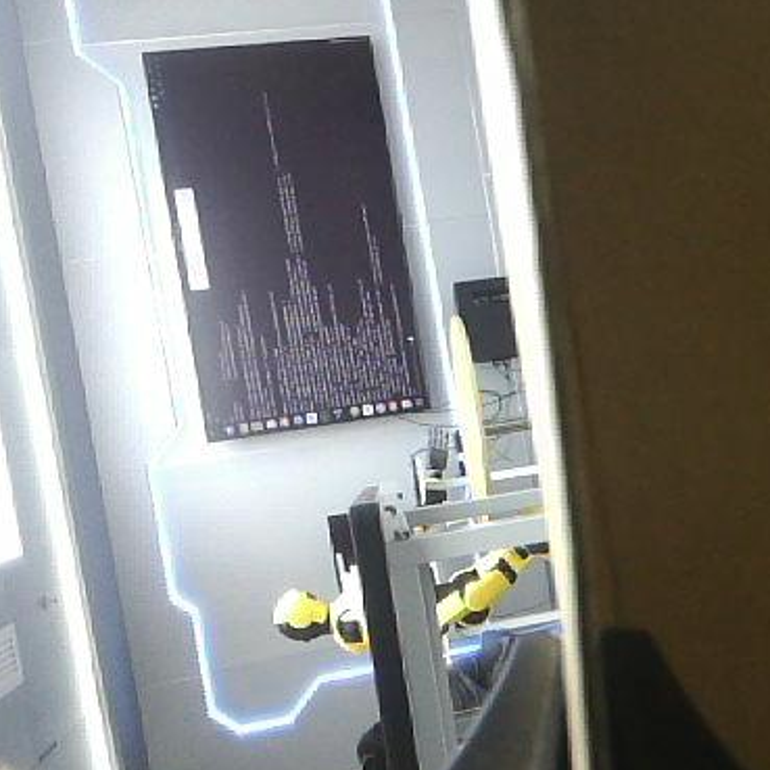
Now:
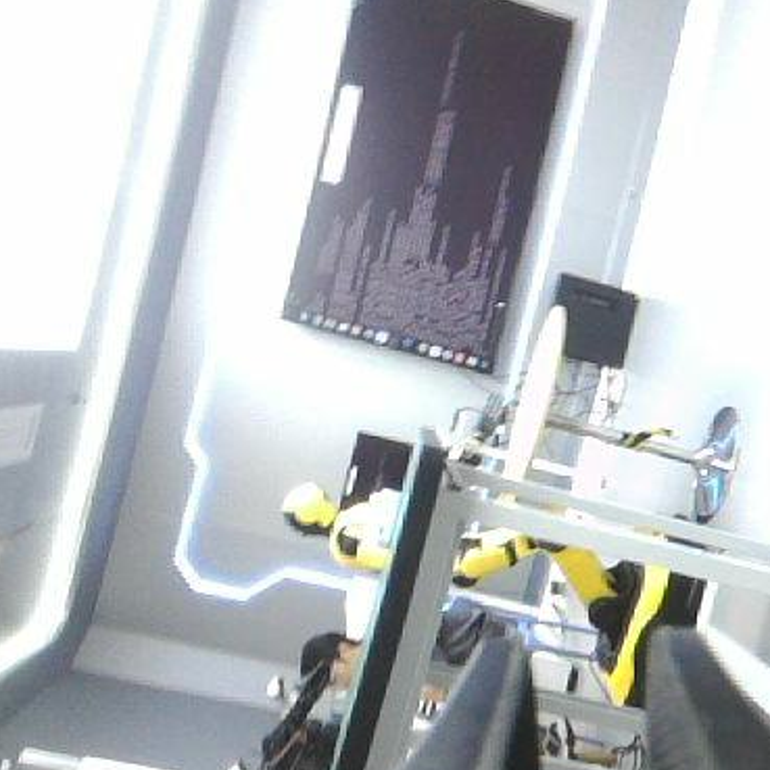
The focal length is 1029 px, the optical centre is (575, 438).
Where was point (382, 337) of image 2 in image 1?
[312, 417]
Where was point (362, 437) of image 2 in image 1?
[332, 520]
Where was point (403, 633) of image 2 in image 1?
[410, 697]
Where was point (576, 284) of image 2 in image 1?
[473, 289]
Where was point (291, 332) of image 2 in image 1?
[224, 452]
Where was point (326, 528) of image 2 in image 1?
[325, 625]
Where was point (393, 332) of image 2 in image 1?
[320, 409]
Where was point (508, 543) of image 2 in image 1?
[499, 563]
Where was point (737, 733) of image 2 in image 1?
on the gripper
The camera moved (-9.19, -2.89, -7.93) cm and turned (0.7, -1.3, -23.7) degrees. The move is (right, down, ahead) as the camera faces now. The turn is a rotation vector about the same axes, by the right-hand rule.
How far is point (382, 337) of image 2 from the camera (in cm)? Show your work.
In image 1: (312, 417)
Lens distortion: small
With the camera's turn undone = (312, 417) rotated by (-0.7, 1.3, 23.7) degrees = (364, 331)
Shift in x = 364 - 382 = -18 px
Pixels from centre = 364 - 575 = -211 px
Depth = (focal length * move right - pixels from centre * move ahead) / shift = (1029 * (-9.19) - (-211) * (-7.93)) / (-18) = (-9456.51 - 1673.23) / (-18) = -11129.74 / (-18) = 618.3 cm
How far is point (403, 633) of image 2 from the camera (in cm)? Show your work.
In image 1: (410, 697)
Lens distortion: small
With the camera's turn undone = (410, 697) rotated by (-0.7, 1.3, 23.7) degrees = (340, 625)
Shift in x = 340 - 403 = -63 px
Pixels from centre = 340 - 575 = -235 px
Depth = (focal length * move right - pixels from centre * move ahead) / shift = (1029 * (-9.19) - (-235) * (-7.93)) / (-63) = (-9456.51 - 1863.55) / (-63) = -11320.06 / (-63) = 179.7 cm
